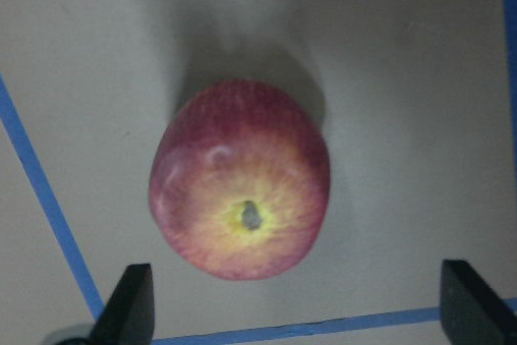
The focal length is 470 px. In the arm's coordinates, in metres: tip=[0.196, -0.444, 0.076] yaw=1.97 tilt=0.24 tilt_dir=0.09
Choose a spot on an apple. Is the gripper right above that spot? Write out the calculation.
Apple: at (239, 184)
Where the gripper would land: (293, 240)
Offset right in the picture: about -0.019 m
Offset up in the picture: about 0.023 m
Picture right, in the arm's axes = (cos(yaw), sin(yaw)) = (cos(1.97), sin(1.97)) = (-0.389, 0.921)
Picture up, in the arm's axes = (-sin(yaw), cos(yaw)) = (-0.921, -0.389)
Move = offset right * picture right + offset up * picture up = -0.019 * (-0.389, 0.921) + 0.023 * (-0.921, -0.389) = (-0.014, -0.026) m
Goal = tip + move = (0.196, -0.444) + (-0.014, -0.026) = (0.182, -0.470) m
Distance to move = sqrt((-0.014)^2 + (-0.026)^2) = 0.030 m
Lined up (within 0.02 m)? 0.030 >= 0.02, so no
